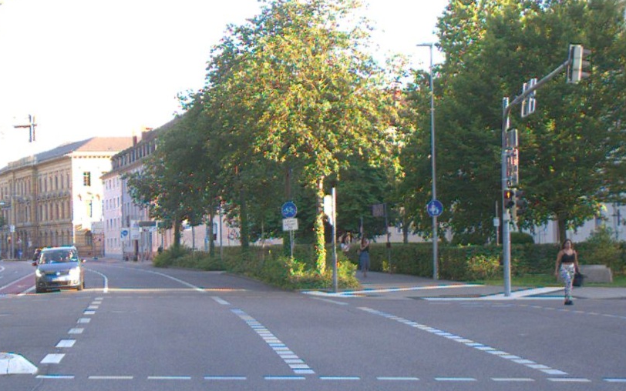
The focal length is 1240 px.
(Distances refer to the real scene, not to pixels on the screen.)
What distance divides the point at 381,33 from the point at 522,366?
28.8 m

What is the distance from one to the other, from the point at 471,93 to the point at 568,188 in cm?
542

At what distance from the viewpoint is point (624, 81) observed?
150 feet

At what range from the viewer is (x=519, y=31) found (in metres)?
48.1

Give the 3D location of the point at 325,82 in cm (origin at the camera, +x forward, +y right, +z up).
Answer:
(4741, 47, 404)

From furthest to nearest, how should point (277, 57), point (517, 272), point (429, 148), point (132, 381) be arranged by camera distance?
point (429, 148), point (517, 272), point (277, 57), point (132, 381)

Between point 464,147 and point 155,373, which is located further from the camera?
point 464,147

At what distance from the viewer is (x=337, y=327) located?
23.7 meters

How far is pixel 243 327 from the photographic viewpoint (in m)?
23.7

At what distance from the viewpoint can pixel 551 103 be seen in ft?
150

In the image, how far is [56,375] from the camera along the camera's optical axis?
14.9m

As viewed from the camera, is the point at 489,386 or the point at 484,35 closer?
the point at 489,386

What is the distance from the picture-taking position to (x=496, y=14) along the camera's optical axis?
160ft

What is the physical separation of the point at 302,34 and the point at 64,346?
25.5 m

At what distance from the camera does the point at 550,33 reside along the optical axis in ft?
157

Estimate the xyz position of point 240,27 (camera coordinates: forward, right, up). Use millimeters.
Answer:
(51928, -3058, 6679)

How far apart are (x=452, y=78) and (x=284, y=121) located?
32.9 feet

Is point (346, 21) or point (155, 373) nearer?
point (155, 373)

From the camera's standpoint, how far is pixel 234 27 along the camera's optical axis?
165 feet

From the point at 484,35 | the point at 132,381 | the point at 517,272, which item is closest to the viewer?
the point at 132,381

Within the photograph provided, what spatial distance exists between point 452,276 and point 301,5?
1202 centimetres

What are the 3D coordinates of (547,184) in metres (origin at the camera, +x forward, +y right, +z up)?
(45.19, 8.29, 0.37)

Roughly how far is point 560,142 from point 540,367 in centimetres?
3190
